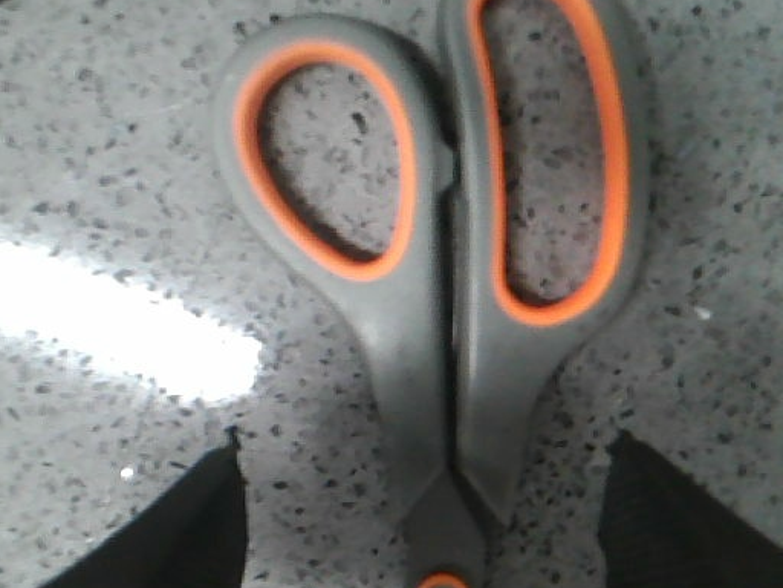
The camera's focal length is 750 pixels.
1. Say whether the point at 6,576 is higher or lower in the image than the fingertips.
lower
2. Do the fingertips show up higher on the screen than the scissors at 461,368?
no
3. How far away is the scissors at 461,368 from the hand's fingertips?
~2.7 centimetres
